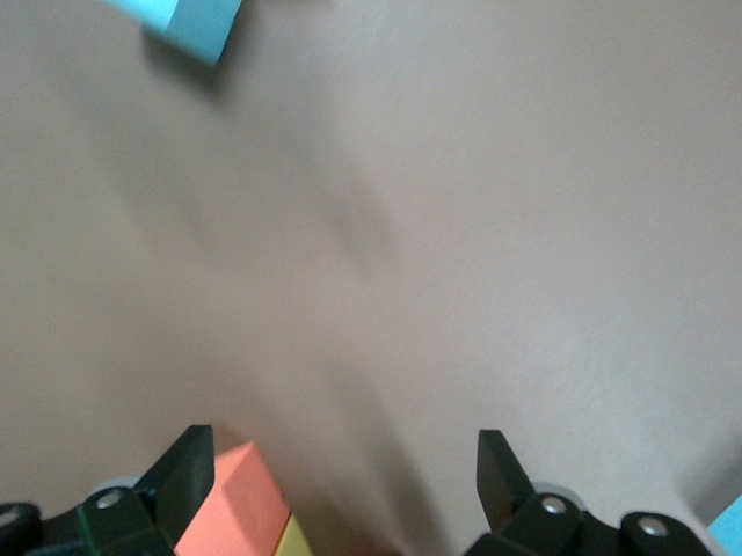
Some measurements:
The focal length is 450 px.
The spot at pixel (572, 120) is 0.0 centimetres above the table.
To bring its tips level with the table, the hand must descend 15.0 centimetres.
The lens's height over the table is 30.2 centimetres.
